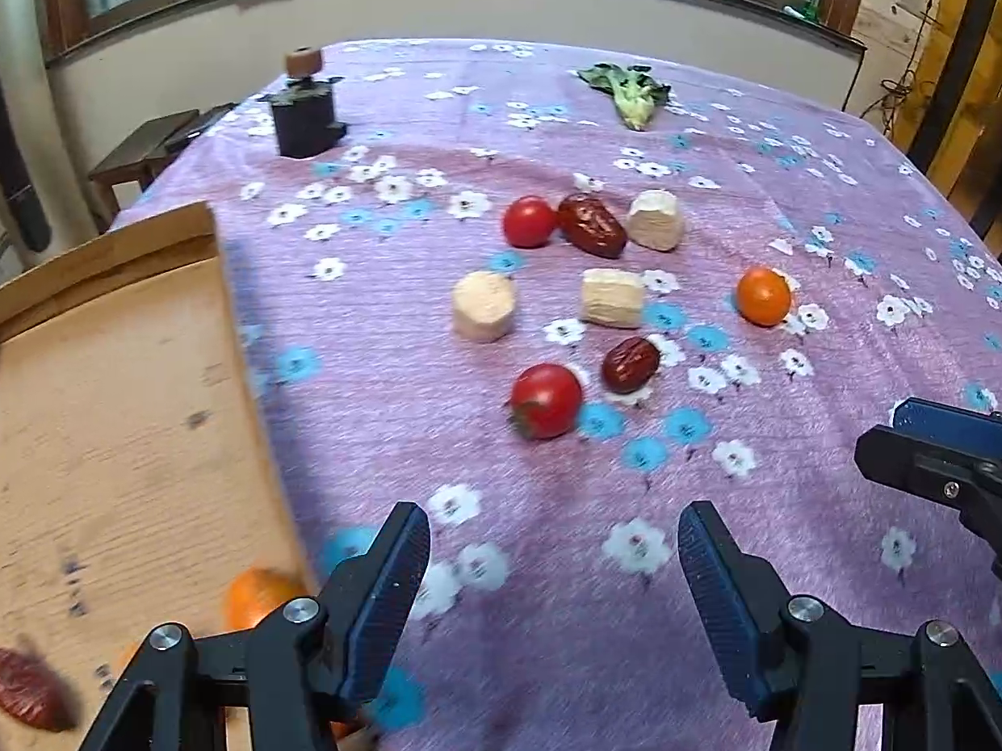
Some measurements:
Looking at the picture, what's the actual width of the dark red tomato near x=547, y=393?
2.9 cm
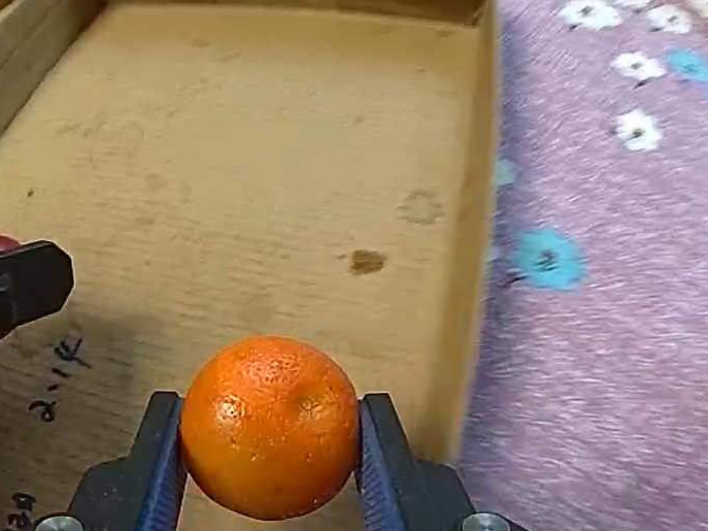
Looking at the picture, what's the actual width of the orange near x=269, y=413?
3.1 cm
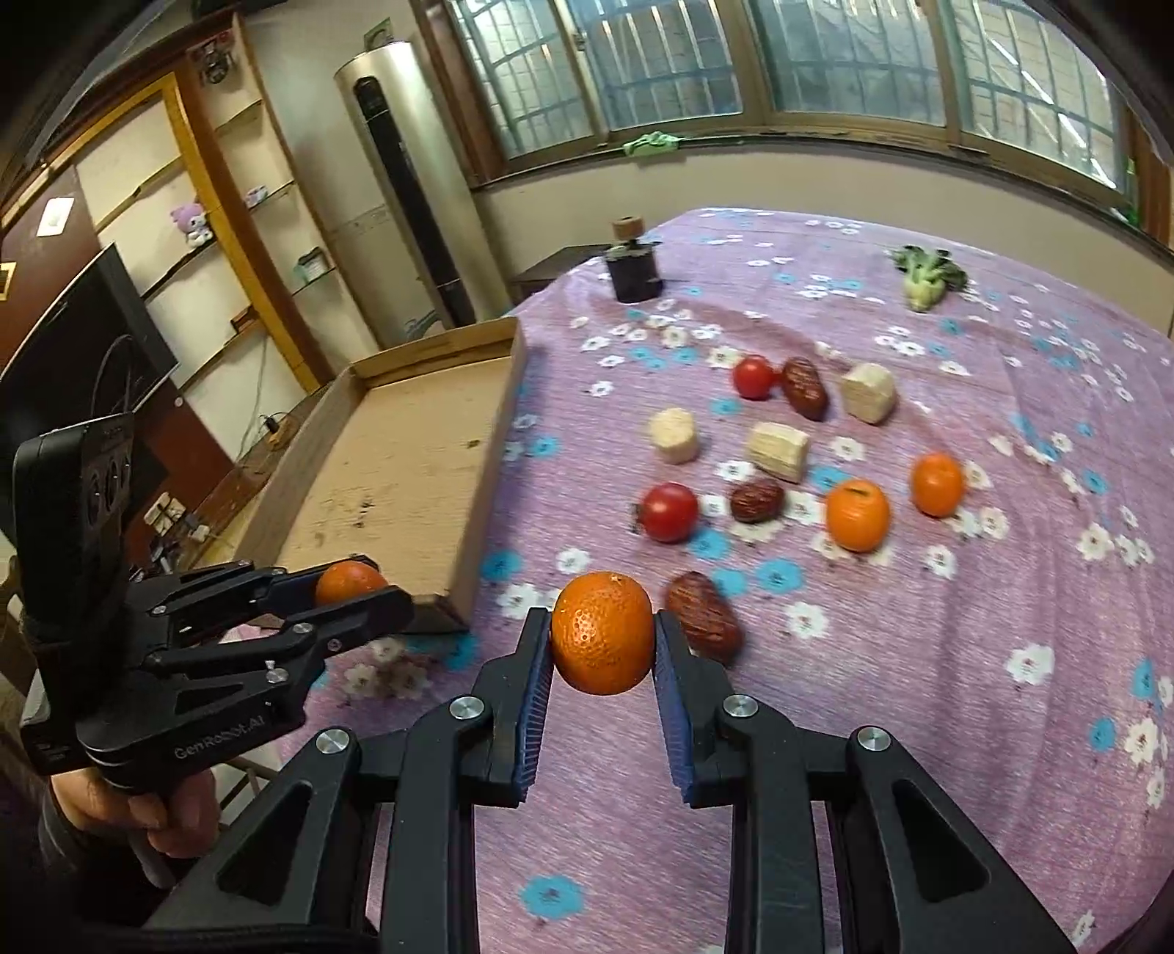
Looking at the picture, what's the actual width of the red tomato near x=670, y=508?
3.0 cm
